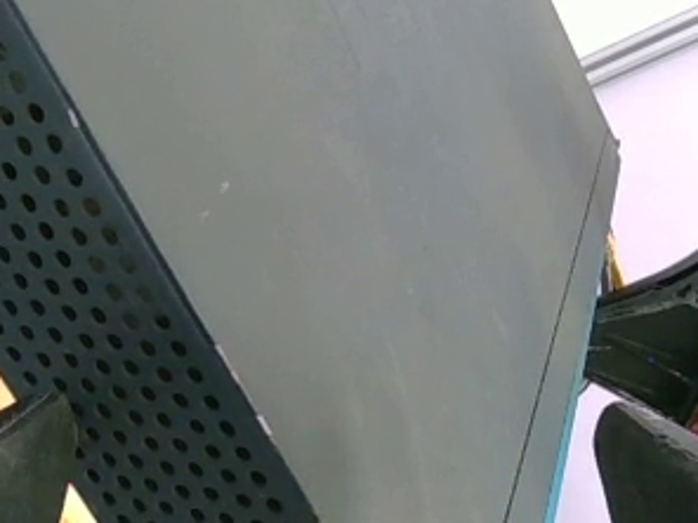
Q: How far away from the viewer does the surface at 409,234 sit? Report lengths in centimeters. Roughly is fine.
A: approximately 22 cm
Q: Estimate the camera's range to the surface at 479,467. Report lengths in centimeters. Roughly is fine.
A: approximately 21 cm
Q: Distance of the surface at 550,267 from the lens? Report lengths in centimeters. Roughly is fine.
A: approximately 32 cm
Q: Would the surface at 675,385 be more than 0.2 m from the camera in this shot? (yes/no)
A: yes
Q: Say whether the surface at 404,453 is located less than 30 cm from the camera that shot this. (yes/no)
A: yes
